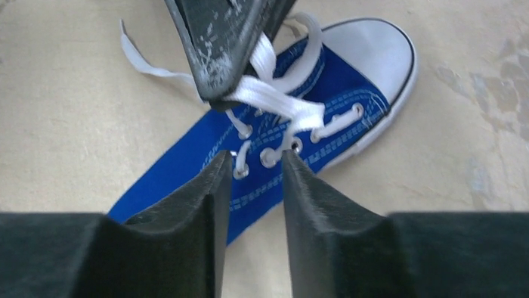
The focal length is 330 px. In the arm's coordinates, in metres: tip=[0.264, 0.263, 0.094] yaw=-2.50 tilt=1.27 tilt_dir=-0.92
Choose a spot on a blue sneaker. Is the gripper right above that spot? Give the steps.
Blue sneaker: pixel (325, 97)
Where the gripper would land: (259, 171)
Error right in the picture: about 0.039 m
Error up in the picture: about 0.046 m
Picture right, in the arm's axes = (cos(yaw), sin(yaw)) = (cos(-2.50), sin(-2.50)) = (-0.801, -0.598)
Picture up, in the arm's axes = (-sin(yaw), cos(yaw)) = (0.598, -0.801)
Move = error right * picture right + error up * picture up = 0.039 * (-0.801, -0.598) + 0.046 * (0.598, -0.801) = (-0.004, -0.060) m
Target = tip + move = (0.264, 0.263) + (-0.004, -0.060) = (0.260, 0.203) m
Distance to move = sqrt((-0.004)^2 + (-0.060)^2) = 0.060 m
Lined up (within 0.02 m)? 0.060 >= 0.02, so no
